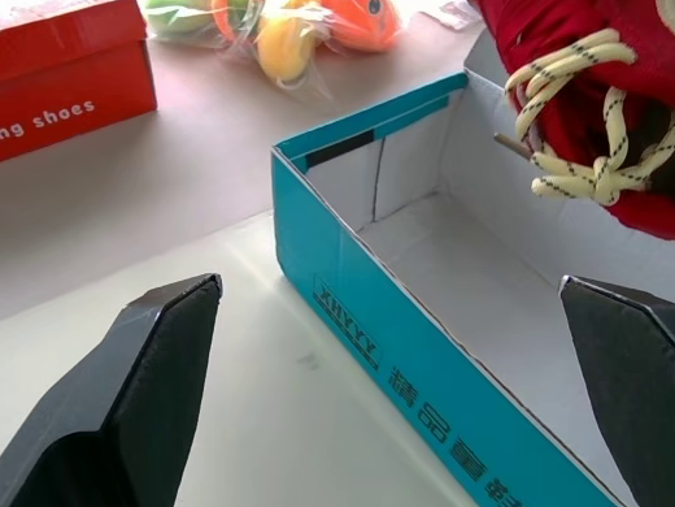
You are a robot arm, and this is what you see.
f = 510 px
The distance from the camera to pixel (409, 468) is 0.223 meters.
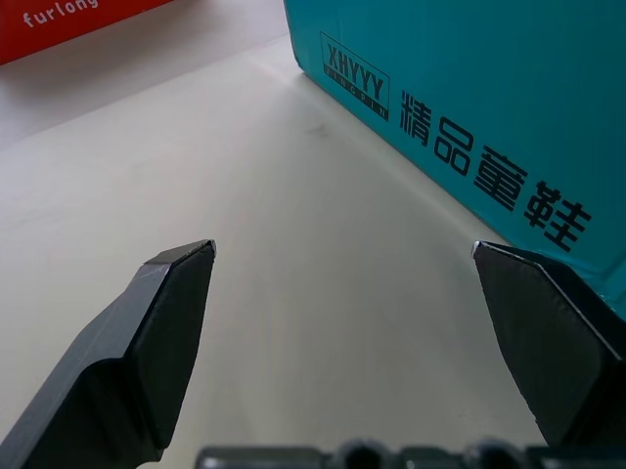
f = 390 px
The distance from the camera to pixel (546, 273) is 0.073 meters.
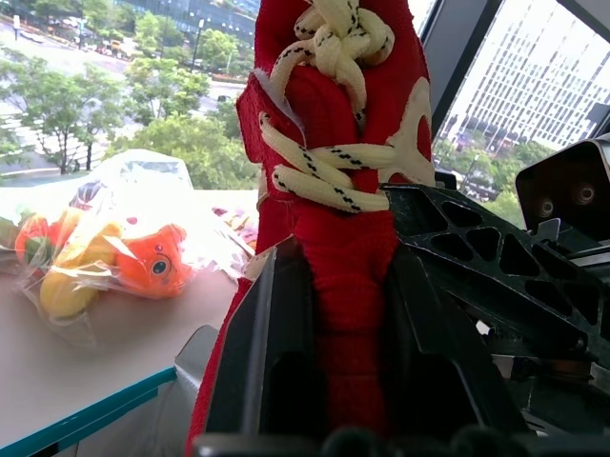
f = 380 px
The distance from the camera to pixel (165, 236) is 0.372 meters.
